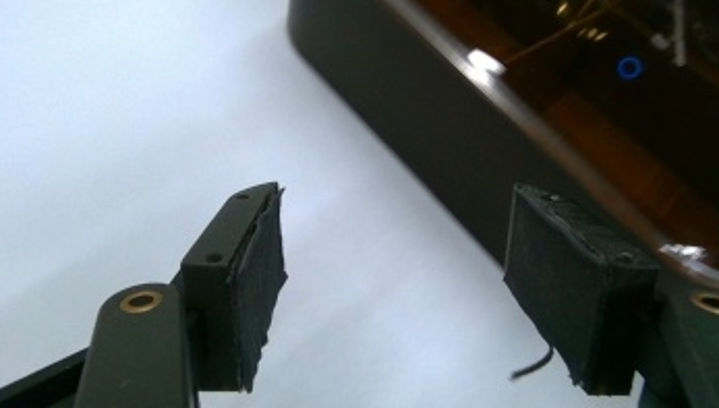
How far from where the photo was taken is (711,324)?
0.204 feet

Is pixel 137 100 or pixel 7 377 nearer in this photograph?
pixel 7 377

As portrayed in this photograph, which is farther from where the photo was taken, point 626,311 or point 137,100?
point 137,100

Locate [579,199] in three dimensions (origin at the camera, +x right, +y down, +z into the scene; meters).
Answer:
(0.071, -0.001, 0.145)

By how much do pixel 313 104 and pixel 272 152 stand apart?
0.036m

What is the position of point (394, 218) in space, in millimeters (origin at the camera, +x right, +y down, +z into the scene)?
(15, 6, 197)

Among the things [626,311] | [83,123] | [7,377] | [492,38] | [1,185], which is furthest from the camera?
[492,38]

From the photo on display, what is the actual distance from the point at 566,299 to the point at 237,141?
0.156 meters

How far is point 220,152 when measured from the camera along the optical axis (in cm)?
19.5

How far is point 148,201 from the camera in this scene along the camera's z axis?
0.177 metres

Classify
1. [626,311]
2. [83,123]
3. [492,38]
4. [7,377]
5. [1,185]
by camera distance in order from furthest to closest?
[492,38]
[83,123]
[1,185]
[7,377]
[626,311]

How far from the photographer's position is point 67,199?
0.170 meters

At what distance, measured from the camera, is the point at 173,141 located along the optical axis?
0.631 ft

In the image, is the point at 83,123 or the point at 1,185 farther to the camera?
the point at 83,123

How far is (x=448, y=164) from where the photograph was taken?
187 millimetres

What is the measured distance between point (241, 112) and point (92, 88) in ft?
0.216

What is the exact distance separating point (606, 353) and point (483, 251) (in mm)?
125

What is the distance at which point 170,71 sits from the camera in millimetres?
211

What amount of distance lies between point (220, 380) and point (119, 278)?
0.106m

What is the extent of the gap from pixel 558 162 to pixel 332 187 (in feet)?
0.304

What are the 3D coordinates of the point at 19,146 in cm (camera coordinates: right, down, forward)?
(-13.6, -2.3, 17.7)

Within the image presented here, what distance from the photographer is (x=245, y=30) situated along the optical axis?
236 mm

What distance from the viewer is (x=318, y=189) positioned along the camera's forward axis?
0.196 m
